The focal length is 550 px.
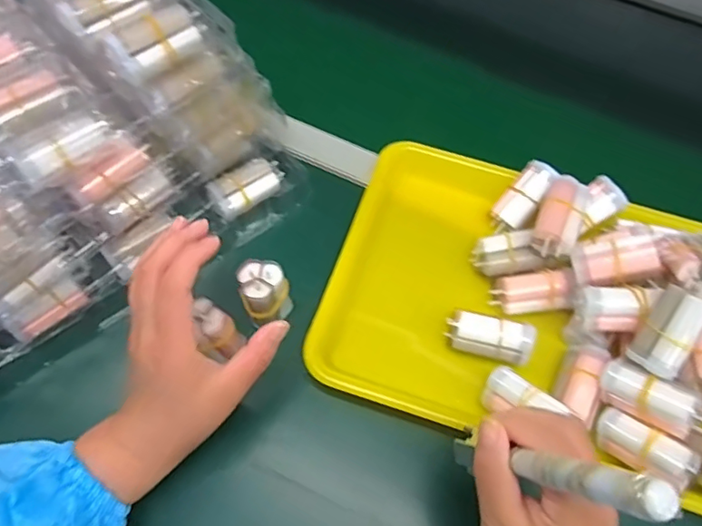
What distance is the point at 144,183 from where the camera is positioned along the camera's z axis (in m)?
0.446

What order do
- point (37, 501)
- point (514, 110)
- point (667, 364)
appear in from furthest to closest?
point (514, 110), point (667, 364), point (37, 501)

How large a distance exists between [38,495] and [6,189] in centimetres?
19.3

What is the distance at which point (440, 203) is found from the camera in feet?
1.692

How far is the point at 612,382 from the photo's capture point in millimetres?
403

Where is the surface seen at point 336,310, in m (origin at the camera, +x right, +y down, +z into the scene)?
(-0.013, 0.040, 0.460)

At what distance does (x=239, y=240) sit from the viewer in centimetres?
51.0

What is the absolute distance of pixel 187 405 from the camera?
351 mm

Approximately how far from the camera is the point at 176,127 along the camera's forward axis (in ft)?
1.397

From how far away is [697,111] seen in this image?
132.0cm

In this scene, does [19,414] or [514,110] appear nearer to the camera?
[19,414]

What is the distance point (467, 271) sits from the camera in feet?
1.614

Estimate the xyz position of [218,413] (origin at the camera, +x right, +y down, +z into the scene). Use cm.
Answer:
(-8.8, 10.0, 36.0)

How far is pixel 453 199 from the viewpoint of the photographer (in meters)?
0.517

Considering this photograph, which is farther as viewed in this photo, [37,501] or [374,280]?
[374,280]

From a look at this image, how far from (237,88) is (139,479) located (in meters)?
0.301

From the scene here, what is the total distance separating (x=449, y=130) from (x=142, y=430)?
1.560 meters

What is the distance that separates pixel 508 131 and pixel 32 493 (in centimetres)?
157.8

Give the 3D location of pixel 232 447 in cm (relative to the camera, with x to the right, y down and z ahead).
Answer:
(-9.9, 15.5, 45.6)

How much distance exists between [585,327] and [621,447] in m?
0.090

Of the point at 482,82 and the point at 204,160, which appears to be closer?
the point at 204,160

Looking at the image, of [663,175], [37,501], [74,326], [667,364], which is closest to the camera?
[37,501]

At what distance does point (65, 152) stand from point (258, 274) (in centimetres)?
15.6
